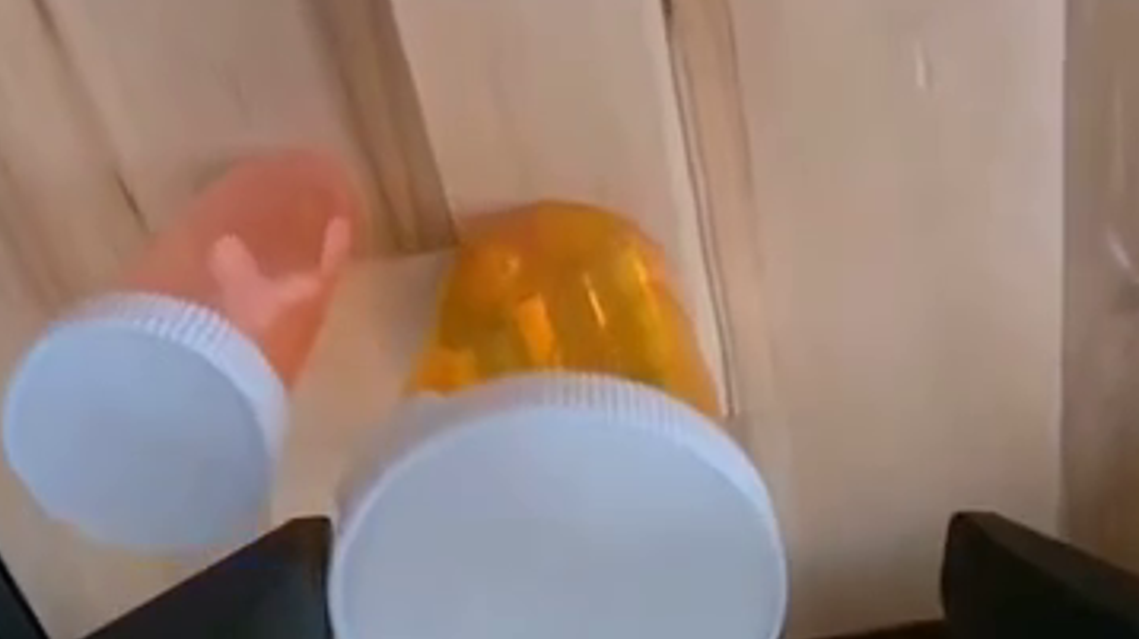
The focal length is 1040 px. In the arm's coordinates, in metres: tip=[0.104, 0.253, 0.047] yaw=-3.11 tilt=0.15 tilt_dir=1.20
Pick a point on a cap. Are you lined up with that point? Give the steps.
Cap: at (555, 586)
Where the gripper would land: (658, 556)
Error right in the picture ≈ -0.010 m
Error up in the picture ≈ 0.006 m, ignoring height (the point only appears below the landing spot because of the viewpoint)
Picture right, in the arm's axes = (cos(yaw), sin(yaw)) = (cos(-3.11), sin(-3.11)) = (-1.000, -0.032)
Picture up, in the arm's axes = (-sin(yaw), cos(yaw)) = (0.032, -1.000)
Move = error right * picture right + error up * picture up = -0.010 * (-1.000, -0.032) + 0.006 * (0.032, -1.000) = (0.010, -0.006) m
Target = tip + move = (0.104, 0.253) + (0.010, -0.006) = (0.114, 0.247) m
Distance to move = sqrt(0.010^2 + (-0.006)^2) = 0.012 m
Lined up (within 0.02 m)? 0.012 < 0.02, so yes
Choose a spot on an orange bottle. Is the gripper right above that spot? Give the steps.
Orange bottle: at (144, 414)
Where the gripper would land: (658, 556)
Error right in the picture ≈ -0.049 m
Error up in the picture ≈ 0.019 m
Picture right, in the arm's axes = (cos(yaw), sin(yaw)) = (cos(-3.11), sin(-3.11)) = (-1.000, -0.032)
Picture up, in the arm's axes = (-sin(yaw), cos(yaw)) = (0.032, -1.000)
Move = error right * picture right + error up * picture up = -0.049 * (-1.000, -0.032) + 0.019 * (0.032, -1.000) = (0.050, -0.017) m
Target = tip + move = (0.104, 0.253) + (0.050, -0.017) = (0.154, 0.236) m
Distance to move = sqrt(0.050^2 + (-0.017)^2) = 0.053 m
Lined up (within 0.02 m)? 0.053 >= 0.02, so no
